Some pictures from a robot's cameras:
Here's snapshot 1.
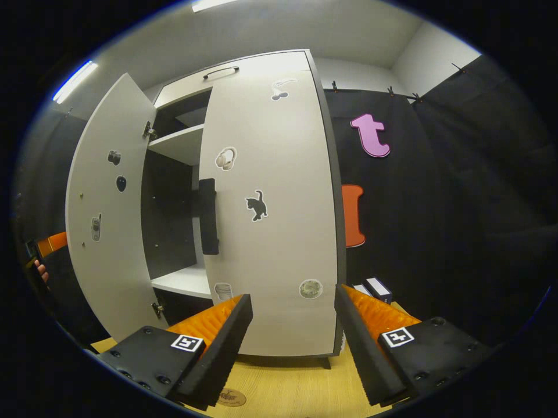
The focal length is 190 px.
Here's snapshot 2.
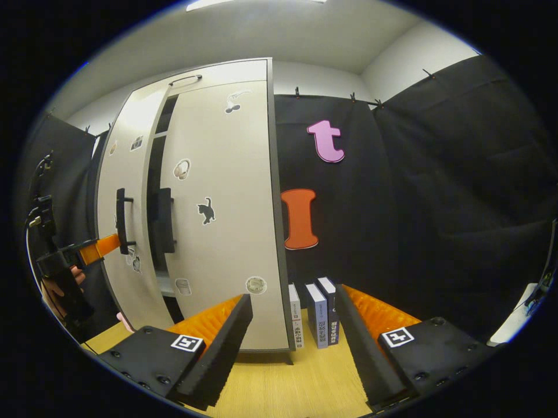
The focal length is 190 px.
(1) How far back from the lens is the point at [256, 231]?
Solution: 13 inches
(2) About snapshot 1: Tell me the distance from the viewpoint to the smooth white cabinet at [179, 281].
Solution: 17 inches
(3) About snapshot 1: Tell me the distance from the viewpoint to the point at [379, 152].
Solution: 29 inches
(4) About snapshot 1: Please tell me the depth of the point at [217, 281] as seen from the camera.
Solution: 13 inches
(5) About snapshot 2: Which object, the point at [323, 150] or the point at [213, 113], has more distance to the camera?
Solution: The point at [323, 150]
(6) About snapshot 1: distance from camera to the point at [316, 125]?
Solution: 12 inches
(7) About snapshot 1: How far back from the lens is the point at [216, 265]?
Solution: 13 inches
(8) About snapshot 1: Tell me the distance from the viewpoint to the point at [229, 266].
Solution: 12 inches
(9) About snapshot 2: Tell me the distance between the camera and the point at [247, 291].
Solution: 13 inches
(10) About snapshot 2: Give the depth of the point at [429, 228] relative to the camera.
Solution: 27 inches
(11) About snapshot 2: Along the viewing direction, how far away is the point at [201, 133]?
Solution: 14 inches
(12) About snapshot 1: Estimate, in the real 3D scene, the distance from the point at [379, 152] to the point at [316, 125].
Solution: 24 inches
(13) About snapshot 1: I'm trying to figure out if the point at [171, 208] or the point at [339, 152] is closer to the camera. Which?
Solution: The point at [171, 208]
